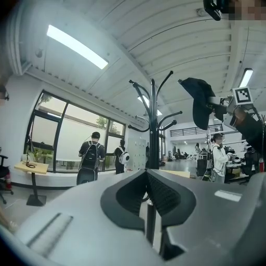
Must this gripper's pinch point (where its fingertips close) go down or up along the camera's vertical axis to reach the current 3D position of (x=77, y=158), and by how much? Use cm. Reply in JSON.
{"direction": "down", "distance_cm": 79.9}

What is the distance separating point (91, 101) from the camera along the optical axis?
95.54 inches

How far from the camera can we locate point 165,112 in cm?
292.2

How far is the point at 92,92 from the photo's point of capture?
2.275m

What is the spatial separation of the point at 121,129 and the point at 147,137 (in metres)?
1.965

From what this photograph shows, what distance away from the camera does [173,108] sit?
2732 millimetres

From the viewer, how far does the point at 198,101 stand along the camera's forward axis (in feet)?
0.814

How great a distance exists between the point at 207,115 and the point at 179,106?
2.829 meters

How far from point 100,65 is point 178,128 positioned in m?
5.010

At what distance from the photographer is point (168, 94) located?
6.646 feet

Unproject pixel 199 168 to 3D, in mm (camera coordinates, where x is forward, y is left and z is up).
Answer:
(1814, -2049, -1174)

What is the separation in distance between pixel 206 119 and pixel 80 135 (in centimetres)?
314.6

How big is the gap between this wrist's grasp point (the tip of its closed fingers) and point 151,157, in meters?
0.286

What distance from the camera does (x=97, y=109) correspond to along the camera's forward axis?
2.850m

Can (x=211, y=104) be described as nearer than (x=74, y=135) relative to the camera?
Yes

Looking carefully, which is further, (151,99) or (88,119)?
(88,119)

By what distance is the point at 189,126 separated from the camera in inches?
162.02

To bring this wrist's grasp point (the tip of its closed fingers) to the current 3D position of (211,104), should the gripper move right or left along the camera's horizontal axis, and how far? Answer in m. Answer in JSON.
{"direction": "right", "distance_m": 0.306}

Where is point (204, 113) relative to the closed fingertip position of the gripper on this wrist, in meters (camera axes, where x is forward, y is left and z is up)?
(0.140, -0.278, 0.138)

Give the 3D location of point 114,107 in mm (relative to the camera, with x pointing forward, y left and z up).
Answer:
(3150, 750, 1030)

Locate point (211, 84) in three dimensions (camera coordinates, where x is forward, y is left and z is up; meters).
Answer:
(1.222, -2.000, 1.304)

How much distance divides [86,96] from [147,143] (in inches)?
148.15

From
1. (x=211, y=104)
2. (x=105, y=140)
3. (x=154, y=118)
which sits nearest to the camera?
(x=211, y=104)

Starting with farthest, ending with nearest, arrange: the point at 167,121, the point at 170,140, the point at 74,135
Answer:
1. the point at 170,140
2. the point at 167,121
3. the point at 74,135

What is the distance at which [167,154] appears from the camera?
4.888 metres

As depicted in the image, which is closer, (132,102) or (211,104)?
(211,104)

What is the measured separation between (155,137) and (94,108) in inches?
117.55
